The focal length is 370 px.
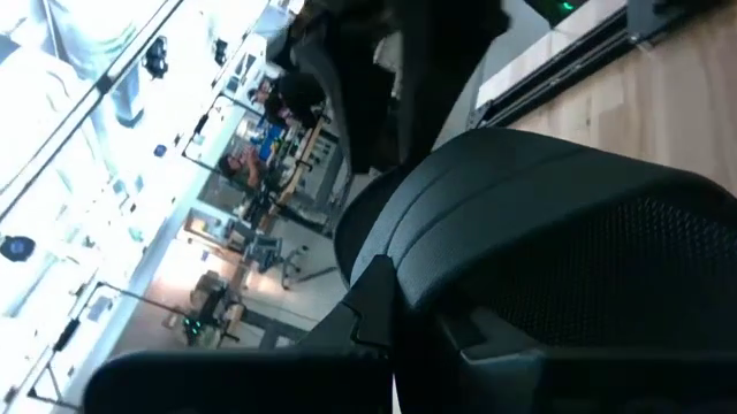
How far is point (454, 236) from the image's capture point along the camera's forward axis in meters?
0.086

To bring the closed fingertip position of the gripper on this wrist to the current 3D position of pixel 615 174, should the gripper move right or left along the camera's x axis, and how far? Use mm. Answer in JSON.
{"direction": "right", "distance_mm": 43}

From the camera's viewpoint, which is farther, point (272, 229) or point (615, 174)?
point (272, 229)

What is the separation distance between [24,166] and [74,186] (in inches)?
14.90

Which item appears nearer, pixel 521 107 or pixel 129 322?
pixel 521 107

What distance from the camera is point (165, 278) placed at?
344.6 cm

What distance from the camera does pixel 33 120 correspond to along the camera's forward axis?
291.6 cm

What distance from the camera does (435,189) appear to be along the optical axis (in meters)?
0.108

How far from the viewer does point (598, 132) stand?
49.9cm

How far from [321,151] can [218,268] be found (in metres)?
1.510

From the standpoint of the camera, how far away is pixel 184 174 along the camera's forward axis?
11.928 ft

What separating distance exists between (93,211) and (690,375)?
165.49 inches

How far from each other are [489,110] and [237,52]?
3.837 metres

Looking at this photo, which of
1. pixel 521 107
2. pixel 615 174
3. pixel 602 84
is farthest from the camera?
pixel 521 107

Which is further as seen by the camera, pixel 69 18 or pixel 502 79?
pixel 69 18

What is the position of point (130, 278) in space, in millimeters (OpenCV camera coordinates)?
(-2252, 646, 3468)

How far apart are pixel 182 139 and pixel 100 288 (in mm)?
1554

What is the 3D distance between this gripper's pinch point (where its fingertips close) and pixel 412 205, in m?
0.021

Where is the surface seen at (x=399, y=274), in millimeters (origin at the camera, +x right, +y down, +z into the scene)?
(7, 16, 92)

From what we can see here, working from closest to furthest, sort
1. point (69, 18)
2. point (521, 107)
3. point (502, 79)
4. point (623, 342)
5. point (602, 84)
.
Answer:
point (623, 342)
point (602, 84)
point (521, 107)
point (502, 79)
point (69, 18)

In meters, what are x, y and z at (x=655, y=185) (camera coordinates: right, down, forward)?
(0.060, -0.005, 0.078)

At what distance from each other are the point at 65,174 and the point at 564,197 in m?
4.157

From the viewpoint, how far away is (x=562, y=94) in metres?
0.606

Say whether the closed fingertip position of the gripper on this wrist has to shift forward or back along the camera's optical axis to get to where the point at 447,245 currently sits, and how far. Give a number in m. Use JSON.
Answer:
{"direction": "back", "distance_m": 0.025}

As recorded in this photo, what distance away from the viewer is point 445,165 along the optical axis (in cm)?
11.7

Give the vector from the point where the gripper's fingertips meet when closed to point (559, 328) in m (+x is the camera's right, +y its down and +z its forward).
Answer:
(0.056, 0.022, 0.020)

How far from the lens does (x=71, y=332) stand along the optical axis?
10.688 feet
